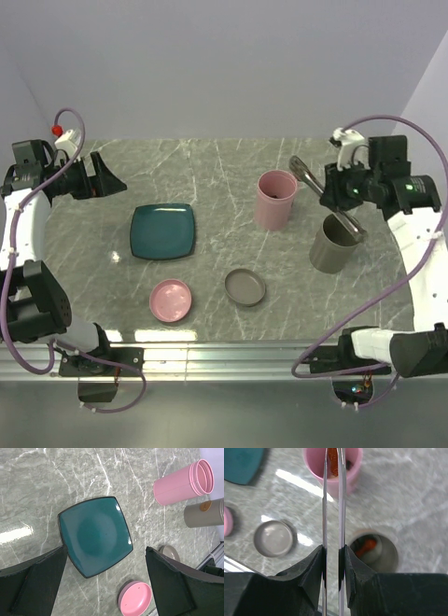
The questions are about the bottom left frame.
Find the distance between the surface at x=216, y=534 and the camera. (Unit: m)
Maybe 0.766 m.

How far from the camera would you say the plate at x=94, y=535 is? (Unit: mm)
Around 358 mm.

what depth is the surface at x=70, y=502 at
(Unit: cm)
The depth is 34.4 cm.

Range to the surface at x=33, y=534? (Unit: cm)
29.8 cm from the camera.

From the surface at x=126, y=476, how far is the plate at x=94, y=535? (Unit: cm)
22.9 cm

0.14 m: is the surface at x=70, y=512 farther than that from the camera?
yes

